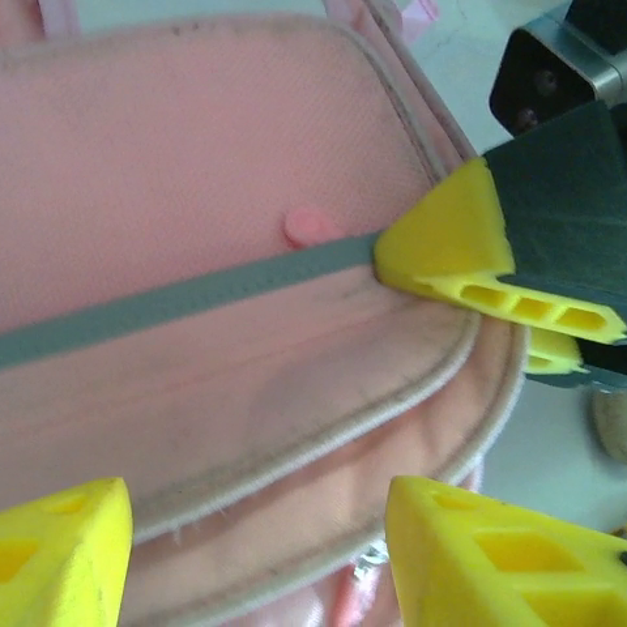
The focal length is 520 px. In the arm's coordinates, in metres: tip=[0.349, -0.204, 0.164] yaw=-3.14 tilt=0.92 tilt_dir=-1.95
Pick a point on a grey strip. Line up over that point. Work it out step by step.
Grey strip: at (94, 328)
Going straight down, the gripper lands at: (206, 507)
Error right in the picture: about -0.026 m
Error up in the picture: about 0.045 m
Picture right, in the arm's axes = (cos(yaw), sin(yaw)) = (cos(-3.14), sin(-3.14)) = (-1.000, -0.002)
Picture up, in the arm's axes = (-sin(yaw), cos(yaw)) = (0.002, -1.000)
Move = error right * picture right + error up * picture up = -0.026 * (-1.000, -0.002) + 0.045 * (0.002, -1.000) = (0.026, -0.045) m
Goal = tip + move = (0.349, -0.204) + (0.026, -0.045) = (0.375, -0.249) m
Distance to move = sqrt(0.026^2 + (-0.045)^2) = 0.052 m
Lined up to begin with (within 0.02 m)? 0.052 >= 0.02, so no
